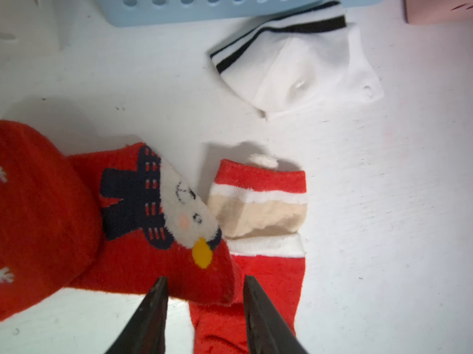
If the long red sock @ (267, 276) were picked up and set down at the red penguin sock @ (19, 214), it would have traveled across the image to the left.
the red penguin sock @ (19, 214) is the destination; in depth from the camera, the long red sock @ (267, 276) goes closer
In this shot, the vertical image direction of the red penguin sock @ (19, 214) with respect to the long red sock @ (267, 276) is up.
